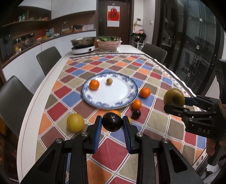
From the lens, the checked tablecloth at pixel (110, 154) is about 17.4 cm away.
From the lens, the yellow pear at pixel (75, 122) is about 19.1 cm away.
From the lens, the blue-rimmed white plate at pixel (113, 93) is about 32.4 cm away.
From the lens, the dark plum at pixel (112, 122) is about 10.9 cm away.
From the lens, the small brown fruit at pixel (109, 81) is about 35.3 cm away.
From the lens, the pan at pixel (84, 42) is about 65.0 cm away.
